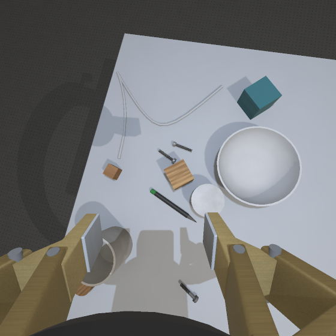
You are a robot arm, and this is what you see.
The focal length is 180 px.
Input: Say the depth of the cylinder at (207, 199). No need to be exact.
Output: Maybe 31 cm.
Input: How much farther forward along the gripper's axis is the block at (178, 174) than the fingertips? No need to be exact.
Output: 20 cm in the pointing direction.
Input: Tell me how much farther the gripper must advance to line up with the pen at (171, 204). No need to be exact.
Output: Approx. 21 cm.
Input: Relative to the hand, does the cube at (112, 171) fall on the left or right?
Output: left
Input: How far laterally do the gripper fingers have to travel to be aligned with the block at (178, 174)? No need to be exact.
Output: It comes to 3 cm to the right.
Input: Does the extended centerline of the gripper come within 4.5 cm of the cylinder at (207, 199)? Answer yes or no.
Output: no
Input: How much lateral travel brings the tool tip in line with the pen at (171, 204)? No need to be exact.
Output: About 2 cm to the right.
